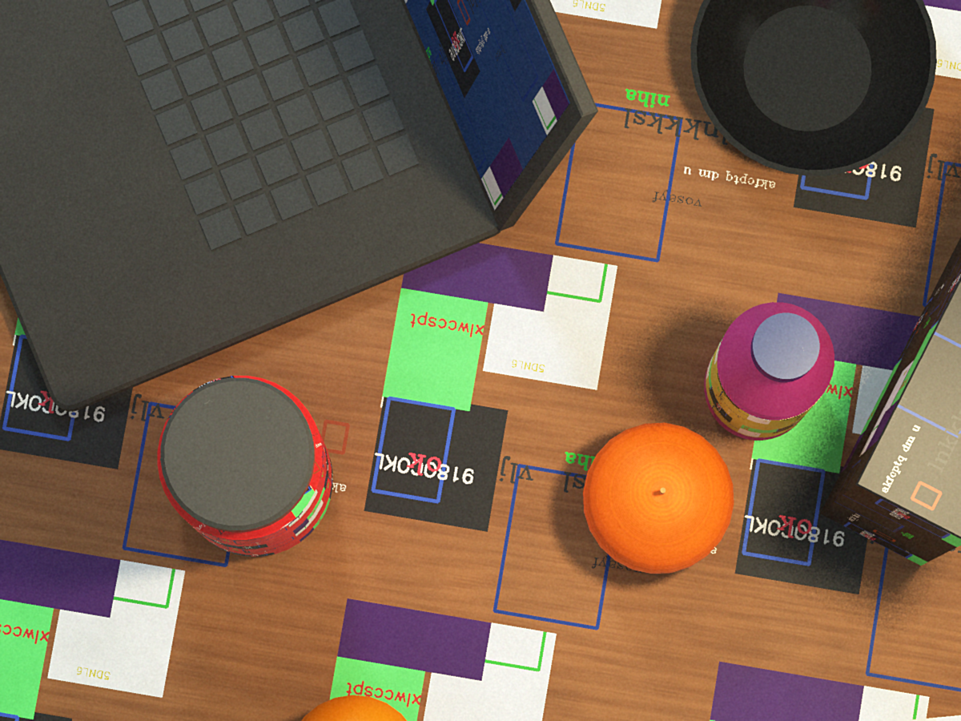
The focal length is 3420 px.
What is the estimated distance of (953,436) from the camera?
152.1 centimetres

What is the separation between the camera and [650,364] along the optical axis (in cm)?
168.8

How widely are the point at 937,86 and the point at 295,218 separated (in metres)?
0.327

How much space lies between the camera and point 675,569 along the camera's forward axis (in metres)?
1.637

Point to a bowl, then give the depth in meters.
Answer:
(814, 78), 1.702 meters

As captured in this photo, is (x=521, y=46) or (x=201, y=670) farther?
(x=201, y=670)

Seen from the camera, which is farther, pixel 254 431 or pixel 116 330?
pixel 116 330

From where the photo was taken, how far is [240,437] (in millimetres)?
1546

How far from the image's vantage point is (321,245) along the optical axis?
1684mm

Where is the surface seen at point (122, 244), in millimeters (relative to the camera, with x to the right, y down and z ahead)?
(-177, -57, 1684)

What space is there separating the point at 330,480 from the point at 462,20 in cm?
23.1

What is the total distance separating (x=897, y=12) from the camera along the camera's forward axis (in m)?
1.690

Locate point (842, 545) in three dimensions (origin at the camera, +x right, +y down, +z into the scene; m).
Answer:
(0.178, 0.091, 1.677)

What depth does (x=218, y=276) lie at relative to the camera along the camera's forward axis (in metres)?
1.682

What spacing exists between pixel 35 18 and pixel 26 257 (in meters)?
0.120

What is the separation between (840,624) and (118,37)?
0.460 meters

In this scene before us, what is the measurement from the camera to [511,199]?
164.0cm
